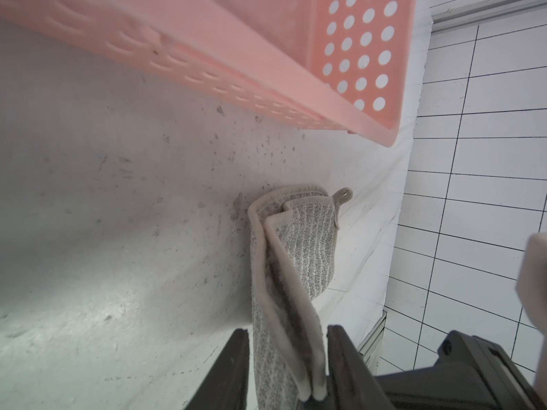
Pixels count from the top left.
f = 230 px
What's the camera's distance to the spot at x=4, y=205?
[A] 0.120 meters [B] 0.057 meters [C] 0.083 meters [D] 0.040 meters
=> [C]
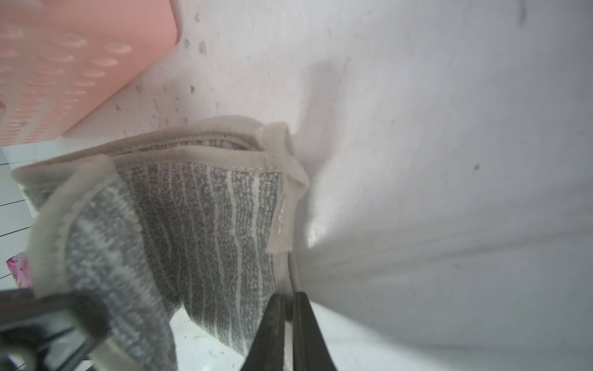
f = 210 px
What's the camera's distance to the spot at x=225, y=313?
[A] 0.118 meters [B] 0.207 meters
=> [A]
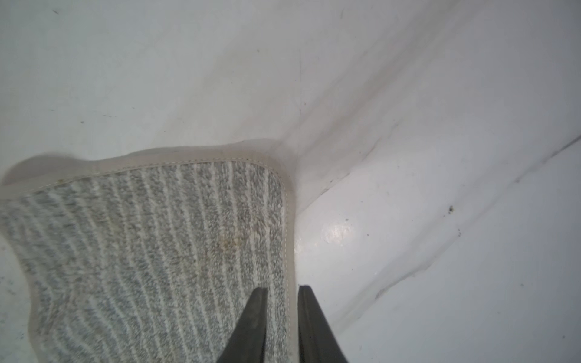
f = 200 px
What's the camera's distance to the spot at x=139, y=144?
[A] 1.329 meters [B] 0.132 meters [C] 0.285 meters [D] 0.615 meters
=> [B]
